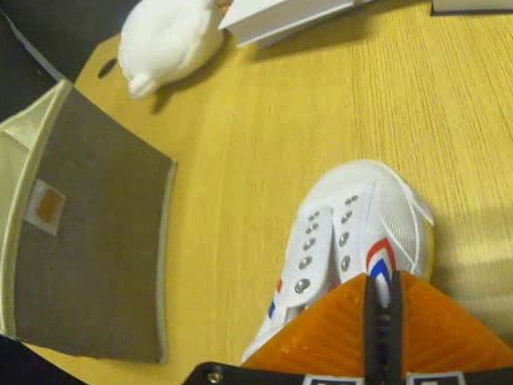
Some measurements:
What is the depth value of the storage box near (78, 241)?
0.297 metres
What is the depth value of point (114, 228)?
0.339 metres
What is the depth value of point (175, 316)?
0.360 metres
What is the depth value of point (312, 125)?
0.354 metres
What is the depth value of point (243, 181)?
0.379 metres
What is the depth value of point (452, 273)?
0.233 metres
